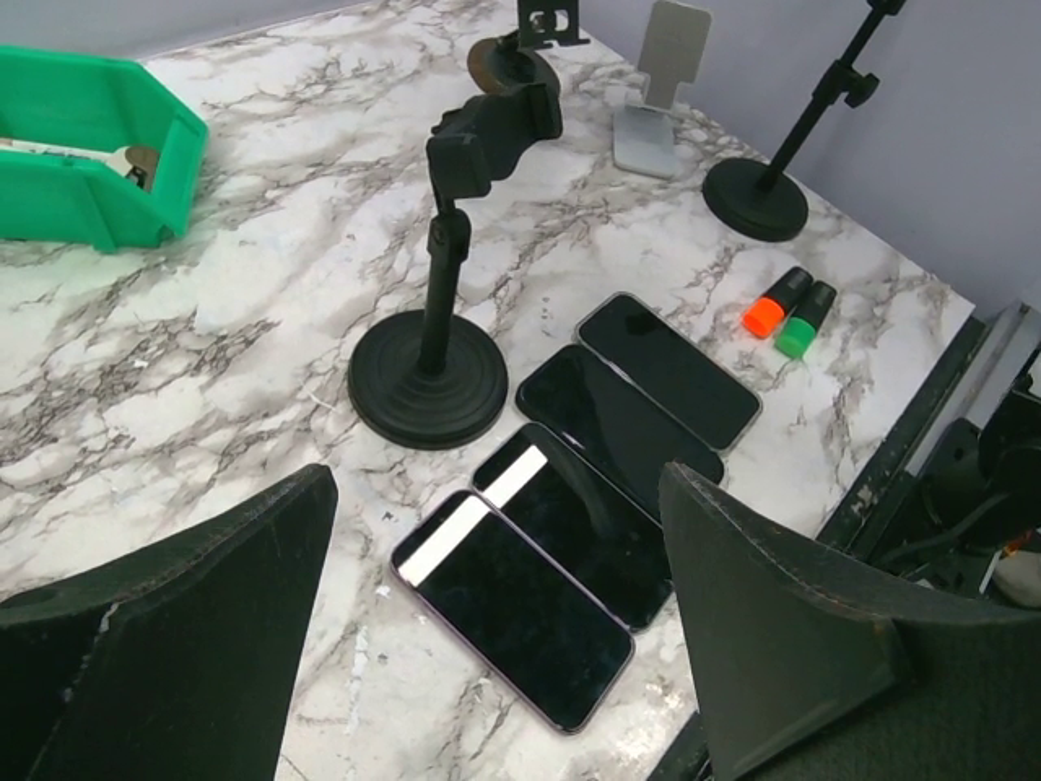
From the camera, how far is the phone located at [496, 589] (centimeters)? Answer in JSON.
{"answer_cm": 37.9}
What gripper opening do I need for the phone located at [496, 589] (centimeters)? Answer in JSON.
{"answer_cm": 6.9}
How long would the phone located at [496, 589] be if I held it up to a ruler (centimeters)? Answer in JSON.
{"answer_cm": 14.6}
